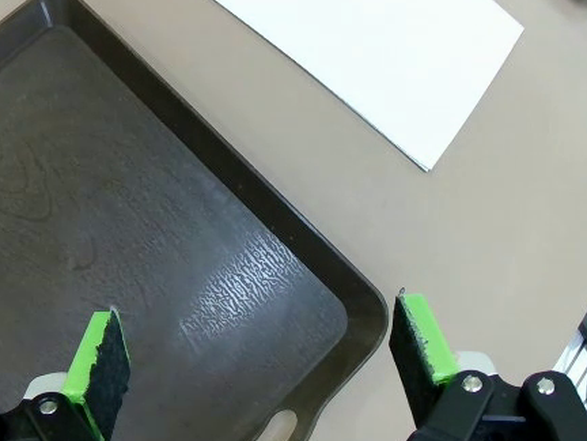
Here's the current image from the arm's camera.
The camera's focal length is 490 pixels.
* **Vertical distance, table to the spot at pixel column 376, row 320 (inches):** 0.8
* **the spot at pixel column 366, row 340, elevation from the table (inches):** 0.7
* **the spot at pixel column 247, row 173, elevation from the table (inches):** 0.7
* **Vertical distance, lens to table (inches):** 14.2
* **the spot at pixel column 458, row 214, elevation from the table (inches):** 0.0
